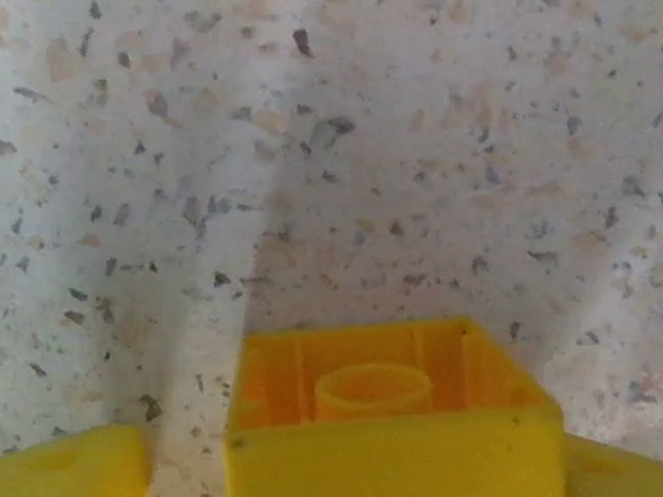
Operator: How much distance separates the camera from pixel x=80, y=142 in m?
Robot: 0.087
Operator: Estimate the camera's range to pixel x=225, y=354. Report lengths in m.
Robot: 0.094
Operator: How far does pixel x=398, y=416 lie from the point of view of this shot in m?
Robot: 0.073
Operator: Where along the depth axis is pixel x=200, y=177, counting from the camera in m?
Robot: 0.089
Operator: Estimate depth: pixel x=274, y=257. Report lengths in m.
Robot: 0.092
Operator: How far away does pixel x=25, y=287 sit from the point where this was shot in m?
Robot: 0.090
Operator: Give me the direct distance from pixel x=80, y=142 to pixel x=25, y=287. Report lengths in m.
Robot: 0.021
